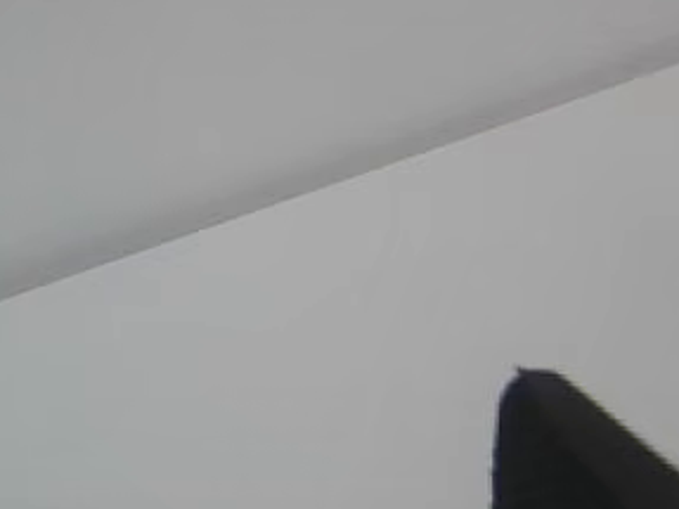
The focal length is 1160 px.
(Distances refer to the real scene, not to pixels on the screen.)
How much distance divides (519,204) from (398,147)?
91 mm

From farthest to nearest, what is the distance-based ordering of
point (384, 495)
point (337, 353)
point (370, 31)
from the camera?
point (370, 31), point (337, 353), point (384, 495)

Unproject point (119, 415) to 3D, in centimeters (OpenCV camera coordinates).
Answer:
(-9.2, 6.8, 48.9)

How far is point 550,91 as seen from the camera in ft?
2.110

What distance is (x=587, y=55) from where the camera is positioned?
0.637 meters

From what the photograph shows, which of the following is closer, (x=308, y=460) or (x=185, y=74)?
(x=308, y=460)

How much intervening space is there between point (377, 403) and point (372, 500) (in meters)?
0.048

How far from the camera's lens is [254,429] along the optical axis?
47.0cm

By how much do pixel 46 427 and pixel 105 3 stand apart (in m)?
0.186

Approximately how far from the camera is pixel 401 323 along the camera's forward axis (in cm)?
50.8

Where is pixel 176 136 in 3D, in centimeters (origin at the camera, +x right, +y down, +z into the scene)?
(-8.0, -5.8, 56.7)

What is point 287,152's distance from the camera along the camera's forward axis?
0.601 m

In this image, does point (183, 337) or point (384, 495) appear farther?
point (183, 337)

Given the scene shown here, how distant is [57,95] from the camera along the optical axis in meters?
0.526

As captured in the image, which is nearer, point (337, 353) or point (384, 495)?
point (384, 495)

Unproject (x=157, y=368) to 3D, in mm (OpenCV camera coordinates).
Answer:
(-79, 50, 508)

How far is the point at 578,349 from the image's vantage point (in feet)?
1.576

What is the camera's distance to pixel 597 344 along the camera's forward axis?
480mm

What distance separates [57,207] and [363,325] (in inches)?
6.66

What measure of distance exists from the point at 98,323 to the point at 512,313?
18.8 centimetres

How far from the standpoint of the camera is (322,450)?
0.456 m

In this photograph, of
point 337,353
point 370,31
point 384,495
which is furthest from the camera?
point 370,31

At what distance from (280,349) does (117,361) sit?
0.075m
